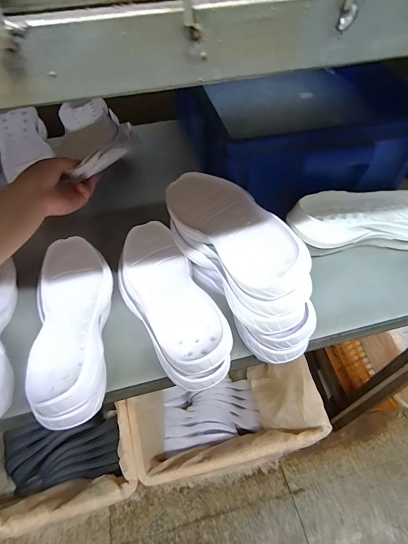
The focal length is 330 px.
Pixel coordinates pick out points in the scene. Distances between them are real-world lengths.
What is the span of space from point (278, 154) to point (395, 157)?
0.216 m

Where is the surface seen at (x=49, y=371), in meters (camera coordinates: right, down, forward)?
(-0.185, 0.118, 0.383)

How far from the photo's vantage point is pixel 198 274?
497mm

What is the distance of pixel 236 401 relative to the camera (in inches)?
42.74

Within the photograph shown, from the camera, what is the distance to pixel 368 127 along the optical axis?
467 mm

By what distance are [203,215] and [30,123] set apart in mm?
456

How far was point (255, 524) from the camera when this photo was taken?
1.072 meters

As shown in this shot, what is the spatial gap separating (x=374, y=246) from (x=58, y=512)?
0.827m

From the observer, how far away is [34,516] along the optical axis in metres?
0.685

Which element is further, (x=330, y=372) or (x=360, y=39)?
(x=330, y=372)

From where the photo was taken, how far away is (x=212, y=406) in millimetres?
1071

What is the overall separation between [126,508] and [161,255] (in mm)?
1031

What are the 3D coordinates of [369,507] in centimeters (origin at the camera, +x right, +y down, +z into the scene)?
(55.5, 79.3, 109.7)

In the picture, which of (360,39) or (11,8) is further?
(360,39)

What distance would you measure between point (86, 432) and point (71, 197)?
0.840 metres

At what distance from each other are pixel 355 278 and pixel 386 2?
16.78 inches

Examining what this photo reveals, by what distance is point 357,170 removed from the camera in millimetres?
520

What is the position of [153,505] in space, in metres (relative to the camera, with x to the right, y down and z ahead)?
(-0.171, 0.796, 1.099)

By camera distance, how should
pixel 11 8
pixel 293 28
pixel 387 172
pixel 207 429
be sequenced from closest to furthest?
pixel 11 8
pixel 293 28
pixel 387 172
pixel 207 429

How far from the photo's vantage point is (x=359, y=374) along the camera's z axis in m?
1.133

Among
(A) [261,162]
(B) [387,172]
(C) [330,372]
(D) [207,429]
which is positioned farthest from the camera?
(C) [330,372]

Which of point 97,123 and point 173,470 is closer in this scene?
point 97,123

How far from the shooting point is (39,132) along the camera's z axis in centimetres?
66.2
